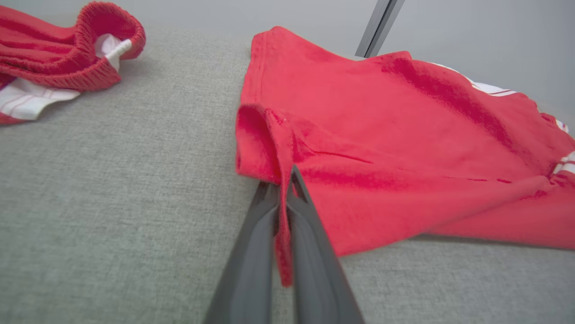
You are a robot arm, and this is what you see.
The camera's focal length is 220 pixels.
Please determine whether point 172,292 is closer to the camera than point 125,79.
Yep.
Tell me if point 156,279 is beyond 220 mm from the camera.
Nope.
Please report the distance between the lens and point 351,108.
Approximately 211 mm.
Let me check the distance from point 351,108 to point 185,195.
Approximately 164 mm.
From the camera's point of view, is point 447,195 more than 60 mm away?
Yep.
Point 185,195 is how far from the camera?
Approximately 120 mm.
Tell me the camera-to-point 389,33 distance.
Approximately 573 mm.
